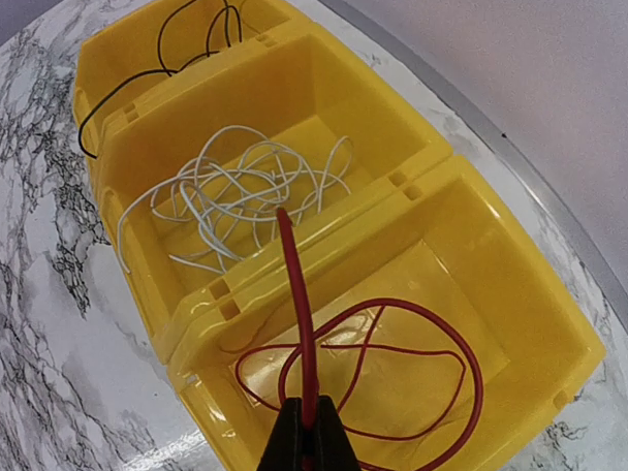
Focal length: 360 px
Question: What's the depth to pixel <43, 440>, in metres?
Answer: About 0.178 metres

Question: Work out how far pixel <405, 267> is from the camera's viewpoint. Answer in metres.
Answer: About 0.213 metres

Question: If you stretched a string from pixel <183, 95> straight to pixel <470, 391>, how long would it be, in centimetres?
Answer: About 23.6 centimetres

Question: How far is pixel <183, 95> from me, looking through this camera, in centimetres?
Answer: About 17.6 centimetres

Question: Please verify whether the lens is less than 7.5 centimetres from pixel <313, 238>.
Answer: No

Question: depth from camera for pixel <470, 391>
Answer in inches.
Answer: About 7.3 inches

